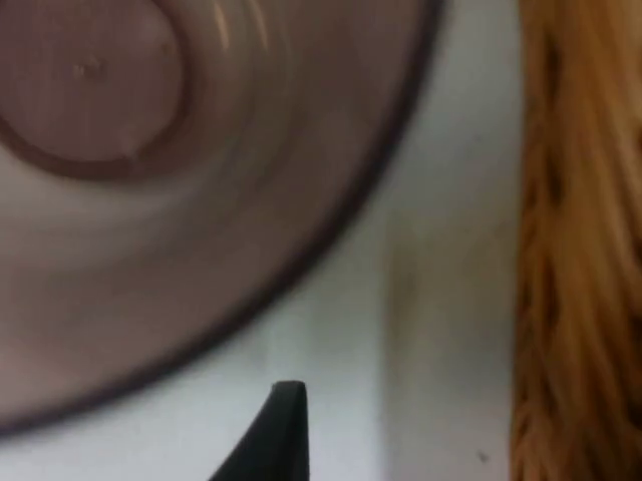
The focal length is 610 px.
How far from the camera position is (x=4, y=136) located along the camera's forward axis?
124mm

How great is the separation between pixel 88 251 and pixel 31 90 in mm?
34

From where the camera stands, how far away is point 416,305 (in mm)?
147

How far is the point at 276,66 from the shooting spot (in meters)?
0.134

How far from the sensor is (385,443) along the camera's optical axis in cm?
15.1

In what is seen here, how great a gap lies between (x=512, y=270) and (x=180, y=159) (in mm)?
84

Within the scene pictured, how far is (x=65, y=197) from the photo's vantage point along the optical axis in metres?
0.128

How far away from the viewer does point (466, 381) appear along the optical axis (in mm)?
153

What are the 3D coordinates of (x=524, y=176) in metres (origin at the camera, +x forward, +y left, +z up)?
(0.151, -0.049, 0.018)

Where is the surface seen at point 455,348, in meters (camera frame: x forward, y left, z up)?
(0.151, -0.032, -0.024)

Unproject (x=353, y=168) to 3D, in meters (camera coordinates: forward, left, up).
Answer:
(0.140, -0.007, 0.019)

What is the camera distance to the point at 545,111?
14.9 centimetres

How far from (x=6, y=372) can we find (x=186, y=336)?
37 mm

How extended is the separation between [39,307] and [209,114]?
0.054 m

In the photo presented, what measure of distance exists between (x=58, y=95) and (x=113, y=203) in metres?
0.024

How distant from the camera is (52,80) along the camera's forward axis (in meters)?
0.125

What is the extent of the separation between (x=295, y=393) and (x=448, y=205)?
0.059 meters

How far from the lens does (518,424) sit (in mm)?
158
